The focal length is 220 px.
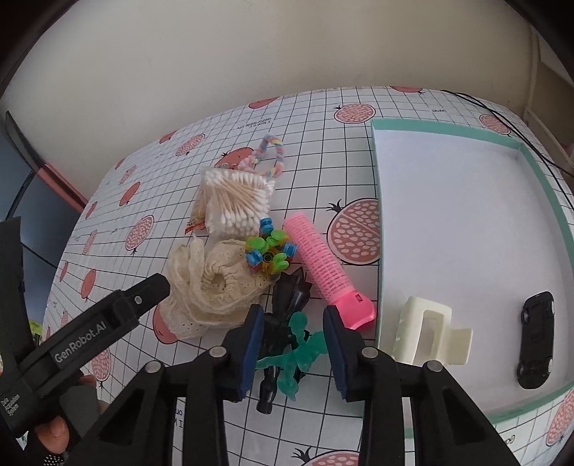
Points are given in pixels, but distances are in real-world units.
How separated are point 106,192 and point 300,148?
2.082ft

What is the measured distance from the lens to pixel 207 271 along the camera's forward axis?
0.595 feet

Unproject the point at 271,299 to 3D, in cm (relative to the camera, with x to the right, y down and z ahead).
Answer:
(-1.6, 3.9, 17.9)

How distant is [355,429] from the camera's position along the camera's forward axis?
11.3 cm

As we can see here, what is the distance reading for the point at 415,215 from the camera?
0.17 metres

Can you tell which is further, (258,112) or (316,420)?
(258,112)

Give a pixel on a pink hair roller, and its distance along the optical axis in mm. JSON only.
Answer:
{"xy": [323, 265], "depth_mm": 153}

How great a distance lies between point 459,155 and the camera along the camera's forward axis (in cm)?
18.6

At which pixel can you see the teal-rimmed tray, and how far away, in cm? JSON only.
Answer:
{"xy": [445, 127], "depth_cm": 18.5}

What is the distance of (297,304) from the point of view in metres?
0.15

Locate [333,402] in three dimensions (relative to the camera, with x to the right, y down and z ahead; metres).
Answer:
(0.030, 0.106, 0.129)

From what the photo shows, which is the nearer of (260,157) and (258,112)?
(260,157)

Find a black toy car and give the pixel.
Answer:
(536,341)

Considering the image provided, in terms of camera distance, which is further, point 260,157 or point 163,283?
point 260,157

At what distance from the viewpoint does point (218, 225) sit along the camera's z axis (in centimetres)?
19.4

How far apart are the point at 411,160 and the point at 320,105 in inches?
8.13

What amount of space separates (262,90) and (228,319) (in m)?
0.51

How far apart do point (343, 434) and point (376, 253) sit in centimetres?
14.4

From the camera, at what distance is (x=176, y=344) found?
184 millimetres

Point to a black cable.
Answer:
(502, 118)

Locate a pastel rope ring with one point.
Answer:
(268, 154)

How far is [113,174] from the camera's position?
54.6cm

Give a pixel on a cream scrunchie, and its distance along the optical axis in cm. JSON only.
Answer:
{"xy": [211, 283], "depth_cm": 18.9}
